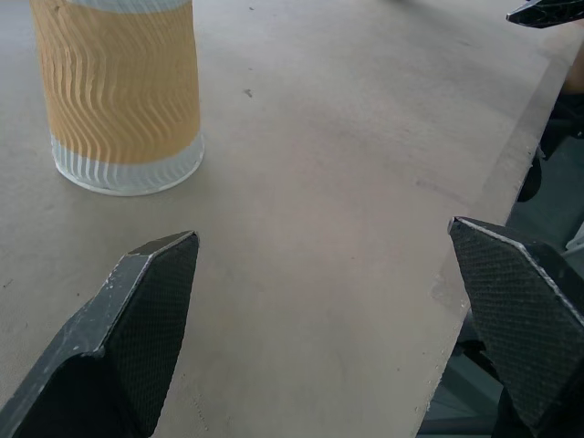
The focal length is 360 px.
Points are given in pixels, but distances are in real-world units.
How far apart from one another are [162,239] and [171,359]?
0.096 ft

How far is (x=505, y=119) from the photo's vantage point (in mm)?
300

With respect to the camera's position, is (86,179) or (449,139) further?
(449,139)

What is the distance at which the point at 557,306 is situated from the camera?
0.06 metres

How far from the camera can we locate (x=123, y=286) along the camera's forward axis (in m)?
0.07

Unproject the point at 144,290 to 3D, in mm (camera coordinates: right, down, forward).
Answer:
(-28, 13, 67)

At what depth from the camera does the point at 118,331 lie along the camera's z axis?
2.32 inches

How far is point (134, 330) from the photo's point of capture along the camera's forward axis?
0.208 ft

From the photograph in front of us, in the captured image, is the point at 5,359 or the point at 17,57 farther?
the point at 17,57

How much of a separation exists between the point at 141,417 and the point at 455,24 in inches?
19.27

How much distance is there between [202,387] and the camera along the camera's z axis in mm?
120

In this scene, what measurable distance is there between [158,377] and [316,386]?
76 millimetres

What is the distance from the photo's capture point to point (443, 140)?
0.840 feet

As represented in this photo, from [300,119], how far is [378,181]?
64 millimetres

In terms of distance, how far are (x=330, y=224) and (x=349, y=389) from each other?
7.7cm

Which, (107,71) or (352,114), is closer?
(107,71)

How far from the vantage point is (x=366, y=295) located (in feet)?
0.53

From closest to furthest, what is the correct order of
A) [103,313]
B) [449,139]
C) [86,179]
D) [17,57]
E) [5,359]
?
[103,313], [5,359], [86,179], [17,57], [449,139]

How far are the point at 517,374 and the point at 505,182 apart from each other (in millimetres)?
210

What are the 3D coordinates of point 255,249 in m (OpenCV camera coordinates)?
(-0.017, 0.013, 0.161)

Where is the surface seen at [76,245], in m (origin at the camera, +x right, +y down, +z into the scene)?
(-0.087, 0.010, 0.142)

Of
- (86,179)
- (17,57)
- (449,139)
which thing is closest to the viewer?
(86,179)

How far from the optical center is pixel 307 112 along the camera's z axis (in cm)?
23.6
